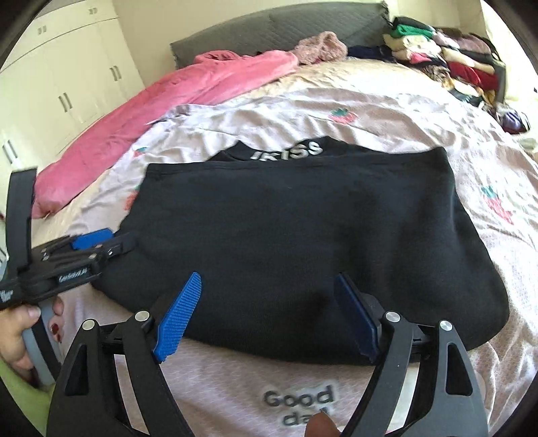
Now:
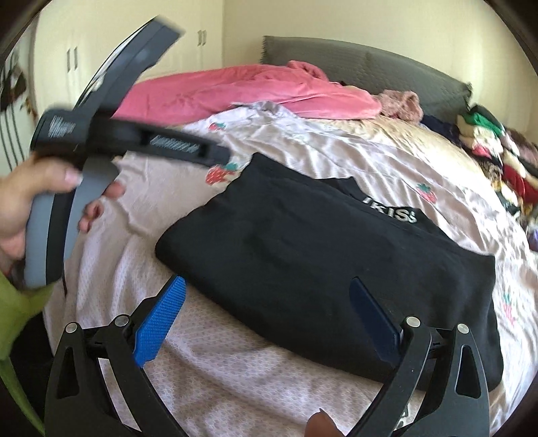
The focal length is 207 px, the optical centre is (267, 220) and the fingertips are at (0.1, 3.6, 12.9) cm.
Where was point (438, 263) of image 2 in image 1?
[348, 186]
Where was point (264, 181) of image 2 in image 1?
[156, 187]
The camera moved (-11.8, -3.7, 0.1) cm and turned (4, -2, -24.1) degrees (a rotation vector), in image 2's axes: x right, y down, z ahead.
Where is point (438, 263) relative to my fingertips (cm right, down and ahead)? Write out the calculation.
In image 1: (348, 186)
Lens distortion: too large to triangulate
Depth by eye ≈ 19.3 cm
Right of the camera ≈ 21.8 cm
Down from the camera ≈ 5.4 cm
Offset = (right, down, depth) - fingertips = (21.8, 5.4, 19.3) - (0.1, 3.6, 12.9) = (21.7, 1.8, 6.4) cm
If I closed now, would that point be between the fingertips? no
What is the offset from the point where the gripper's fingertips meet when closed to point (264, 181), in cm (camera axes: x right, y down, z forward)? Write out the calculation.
In image 1: (156, 187)
Lens distortion: too large to triangulate
Depth by eye ≈ 27.6 cm
Right of the camera = (x - centre x) * depth / focal length = (264 - 267) * 27.6 / 207 = -0.4 cm
Down from the camera = (y - centre y) * depth / focal length = (181 - 220) * 27.6 / 207 = -5.2 cm
Offset = (right, down, depth) - fingertips = (-0.4, -5.2, 27.6) - (0.1, 3.6, 12.9) = (-0.5, -8.8, 14.7) cm
If I closed now, would that point be between the fingertips? no
